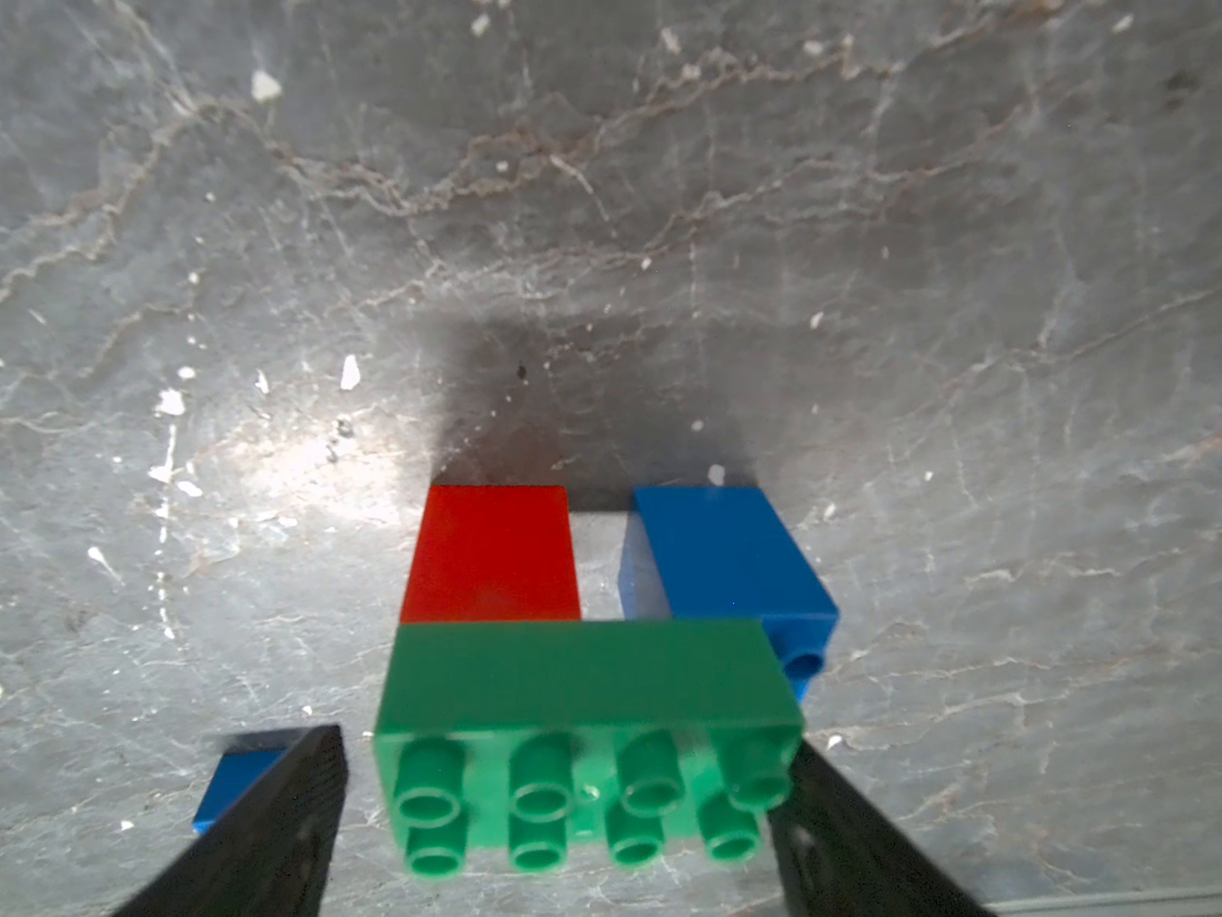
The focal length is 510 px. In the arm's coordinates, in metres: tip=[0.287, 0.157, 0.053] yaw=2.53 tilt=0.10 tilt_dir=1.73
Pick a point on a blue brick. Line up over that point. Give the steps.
Blue brick: pixel (729, 555)
Going straight down, the gripper lands at: (566, 752)
Offset right in the picture ~ 0.035 m
Offset up in the picture ~ 0.022 m
Picture right, in the arm's axes = (cos(yaw), sin(yaw)) = (cos(2.53), sin(2.53)) = (-0.819, 0.574)
Picture up, in the arm's axes = (-sin(yaw), cos(yaw)) = (-0.574, -0.819)
Move = offset right * picture right + offset up * picture up = 0.035 * (-0.819, 0.574) + 0.022 * (-0.574, -0.819) = (-0.041, 0.002) m
Goal = tip + move = (0.287, 0.157) + (-0.041, 0.002) = (0.246, 0.159) m
Distance to move = sqrt((-0.041)**2 + 0.002**2) = 0.041 m
Already lined up (within 0.02 m)? 0.041 >= 0.02, so no
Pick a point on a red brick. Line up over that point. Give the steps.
Red brick: pixel (490, 555)
Going straight down, the gripper lands at: (566, 752)
Offset right in the picture ~ -0.014 m
Offset up in the picture ~ 0.023 m
Picture right, in the arm's axes = (cos(yaw), sin(yaw)) = (cos(2.53), sin(2.53)) = (-0.819, 0.574)
Picture up, in the arm's axes = (-sin(yaw), cos(yaw)) = (-0.574, -0.819)
Move = offset right * picture right + offset up * picture up = -0.014 * (-0.819, 0.574) + 0.023 * (-0.574, -0.819) = (-0.002, -0.027) m
Goal = tip + move = (0.287, 0.157) + (-0.002, -0.027) = (0.285, 0.130) m
Distance to move = sqrt((-0.002)**2 + (-0.027)**2) = 0.027 m
Already lined up (within 0.02 m)? 0.027 >= 0.02, so no
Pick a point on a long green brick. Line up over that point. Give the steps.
Long green brick: pixel (591, 716)
Going straight down, the gripper lands at: (566, 752)
Offset right in the picture ~ 0.002 m
Offset up in the picture ~ 0.025 m
Picture right, in the arm's axes = (cos(yaw), sin(yaw)) = (cos(2.53), sin(2.53)) = (-0.819, 0.574)
Picture up, in the arm's axes = (-sin(yaw), cos(yaw)) = (-0.574, -0.819)
Move = offset right * picture right + offset up * picture up = 0.002 * (-0.819, 0.574) + 0.025 * (-0.574, -0.819) = (-0.016, -0.019) m
Goal = tip + move = (0.287, 0.157) + (-0.016, -0.019) = (0.271, 0.138) m
Distance to move = sqrt((-0.016)**2 + (-0.019)**2) = 0.025 m
Already lined up (within 0.02 m)? 0.025 >= 0.02, so no
